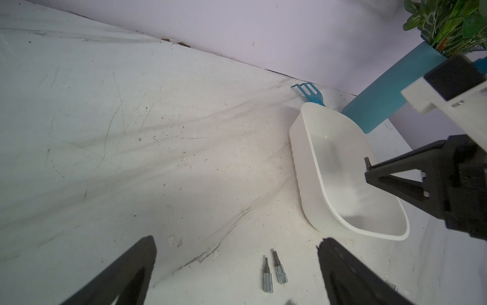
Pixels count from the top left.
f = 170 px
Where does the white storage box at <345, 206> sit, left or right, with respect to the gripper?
Right.

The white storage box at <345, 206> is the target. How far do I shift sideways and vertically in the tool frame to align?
Right: 0.201 m, then down: 0.147 m.

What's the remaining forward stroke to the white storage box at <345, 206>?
0.182 m.

